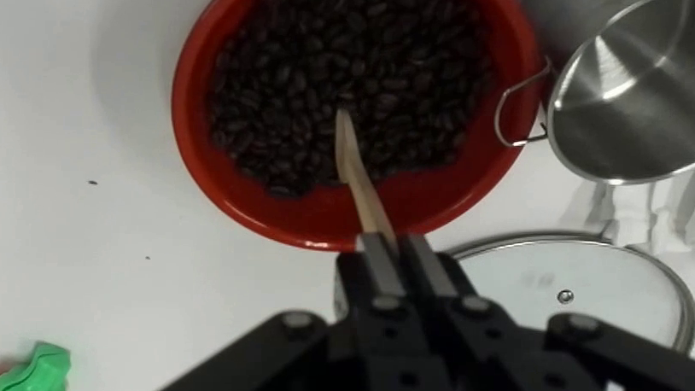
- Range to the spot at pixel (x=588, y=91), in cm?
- 34.3 cm
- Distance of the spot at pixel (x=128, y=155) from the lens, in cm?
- 35.3 cm
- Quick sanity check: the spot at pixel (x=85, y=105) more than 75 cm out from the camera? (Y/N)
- N
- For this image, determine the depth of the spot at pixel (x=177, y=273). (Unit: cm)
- 41.3 cm
